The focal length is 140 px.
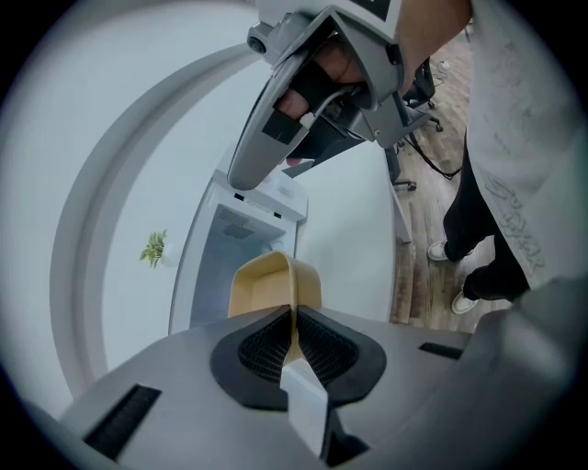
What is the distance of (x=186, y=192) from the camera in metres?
0.493

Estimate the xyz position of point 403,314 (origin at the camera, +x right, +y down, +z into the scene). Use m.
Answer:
(0.637, 0.452, 0.615)

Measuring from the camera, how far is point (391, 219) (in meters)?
0.215

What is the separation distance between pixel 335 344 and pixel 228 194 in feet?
0.952

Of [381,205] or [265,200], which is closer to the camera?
[381,205]

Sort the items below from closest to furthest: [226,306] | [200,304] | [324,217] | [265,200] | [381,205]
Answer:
[381,205], [265,200], [324,217], [200,304], [226,306]

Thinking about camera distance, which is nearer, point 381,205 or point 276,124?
point 276,124

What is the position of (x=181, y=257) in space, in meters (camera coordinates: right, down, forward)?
(-0.176, 0.033, 0.182)

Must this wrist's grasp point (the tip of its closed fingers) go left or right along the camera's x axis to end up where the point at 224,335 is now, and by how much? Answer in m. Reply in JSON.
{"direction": "left", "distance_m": 0.041}

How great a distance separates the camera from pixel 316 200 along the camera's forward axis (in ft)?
1.229

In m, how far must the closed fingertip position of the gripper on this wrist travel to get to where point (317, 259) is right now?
0.207

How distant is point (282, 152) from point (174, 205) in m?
0.619

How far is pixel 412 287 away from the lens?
2.092 ft

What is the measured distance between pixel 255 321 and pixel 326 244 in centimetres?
25.2

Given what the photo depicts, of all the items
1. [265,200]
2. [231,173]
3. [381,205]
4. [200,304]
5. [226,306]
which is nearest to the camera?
[231,173]

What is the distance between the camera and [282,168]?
0.847m

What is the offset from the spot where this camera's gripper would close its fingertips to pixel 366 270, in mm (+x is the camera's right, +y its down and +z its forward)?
(119, 6, 114)

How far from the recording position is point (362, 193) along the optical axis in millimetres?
275

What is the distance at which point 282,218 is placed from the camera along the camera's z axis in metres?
0.347

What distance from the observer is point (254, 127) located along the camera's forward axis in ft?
0.224

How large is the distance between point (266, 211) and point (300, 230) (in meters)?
0.111

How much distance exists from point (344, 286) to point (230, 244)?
0.409 meters

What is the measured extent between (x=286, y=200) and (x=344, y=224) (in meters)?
0.145

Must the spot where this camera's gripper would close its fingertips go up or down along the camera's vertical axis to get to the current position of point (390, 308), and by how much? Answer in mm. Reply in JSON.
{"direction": "down", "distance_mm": 60}

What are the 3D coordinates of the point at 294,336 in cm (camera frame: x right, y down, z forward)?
(0.1, 8.3, 10.1)

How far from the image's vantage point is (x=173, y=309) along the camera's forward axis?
0.506 ft

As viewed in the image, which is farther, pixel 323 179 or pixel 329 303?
pixel 323 179
